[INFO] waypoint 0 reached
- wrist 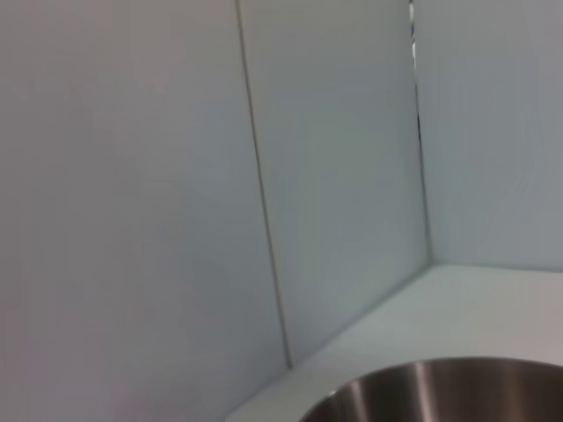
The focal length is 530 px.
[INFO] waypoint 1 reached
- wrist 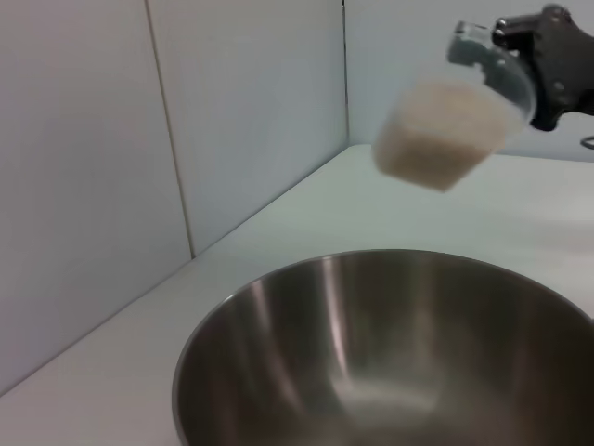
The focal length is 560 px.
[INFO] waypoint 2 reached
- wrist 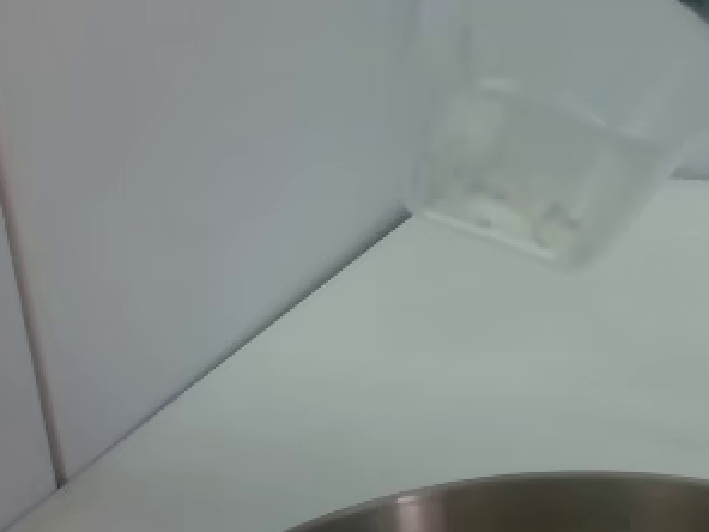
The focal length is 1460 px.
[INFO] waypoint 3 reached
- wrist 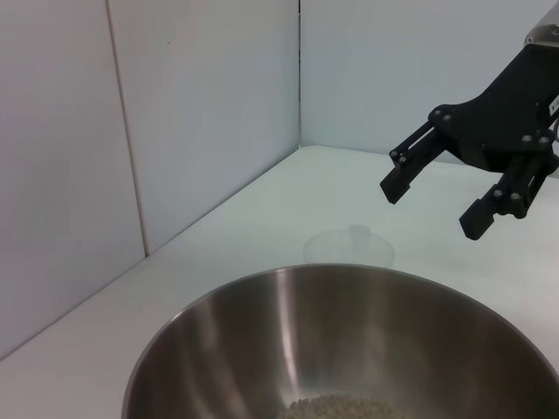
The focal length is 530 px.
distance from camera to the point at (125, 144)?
50.7 centimetres
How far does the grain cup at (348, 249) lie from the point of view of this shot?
56.3 centimetres
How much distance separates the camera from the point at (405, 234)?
59.5 centimetres
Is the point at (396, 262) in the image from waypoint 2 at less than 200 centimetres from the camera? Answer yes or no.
yes
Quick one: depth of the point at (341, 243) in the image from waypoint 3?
57.3 centimetres
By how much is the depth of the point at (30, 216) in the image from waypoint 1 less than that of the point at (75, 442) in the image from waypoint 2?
16.7 centimetres
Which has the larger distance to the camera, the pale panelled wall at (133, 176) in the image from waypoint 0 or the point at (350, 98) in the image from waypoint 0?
the point at (350, 98) in the image from waypoint 0
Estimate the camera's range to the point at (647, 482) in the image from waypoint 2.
38.2 centimetres
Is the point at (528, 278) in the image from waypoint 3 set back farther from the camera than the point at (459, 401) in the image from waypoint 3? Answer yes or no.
yes
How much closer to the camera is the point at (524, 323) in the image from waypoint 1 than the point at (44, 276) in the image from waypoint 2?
20.9 centimetres
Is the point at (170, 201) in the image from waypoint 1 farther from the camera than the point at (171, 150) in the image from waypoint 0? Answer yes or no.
yes
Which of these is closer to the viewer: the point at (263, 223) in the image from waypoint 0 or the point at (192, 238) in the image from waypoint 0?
the point at (192, 238) in the image from waypoint 0
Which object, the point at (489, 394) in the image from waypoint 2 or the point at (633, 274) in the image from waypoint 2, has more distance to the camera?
the point at (633, 274) in the image from waypoint 2
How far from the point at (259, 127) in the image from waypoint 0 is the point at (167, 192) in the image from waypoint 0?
13.0 centimetres
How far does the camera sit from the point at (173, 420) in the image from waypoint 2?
62.4 centimetres
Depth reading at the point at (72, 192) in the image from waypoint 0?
38.9 centimetres
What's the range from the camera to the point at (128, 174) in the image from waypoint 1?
49.6 centimetres
